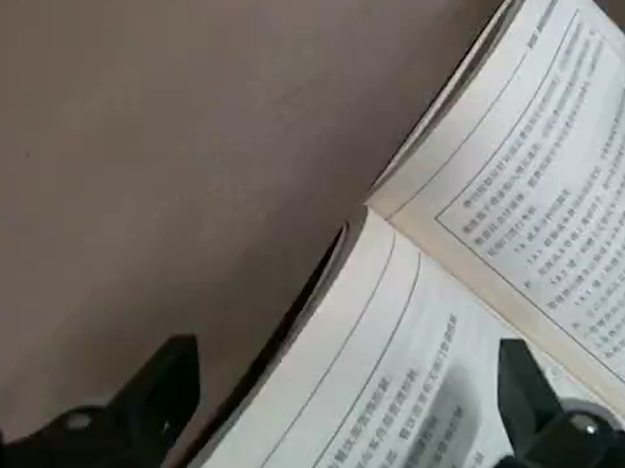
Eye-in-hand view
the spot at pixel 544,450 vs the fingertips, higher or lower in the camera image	lower
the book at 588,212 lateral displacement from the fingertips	right: 3.5 inches
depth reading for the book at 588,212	7.9 inches
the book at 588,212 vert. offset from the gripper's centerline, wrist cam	up: 1.3 inches
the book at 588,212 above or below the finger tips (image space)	above
